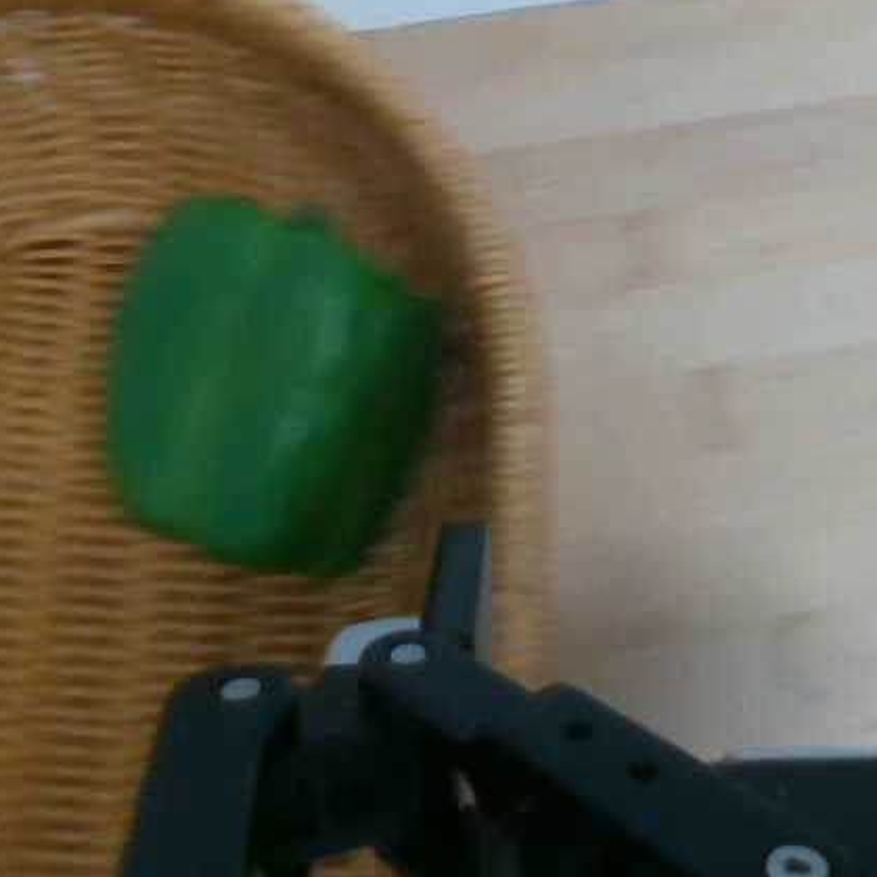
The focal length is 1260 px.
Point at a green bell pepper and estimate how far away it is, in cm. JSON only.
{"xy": [266, 386], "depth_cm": 26.7}
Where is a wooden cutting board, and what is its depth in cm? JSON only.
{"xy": [852, 306], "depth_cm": 33.3}
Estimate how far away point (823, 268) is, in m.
0.34
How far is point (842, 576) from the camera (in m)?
0.31
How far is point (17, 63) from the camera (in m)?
0.33
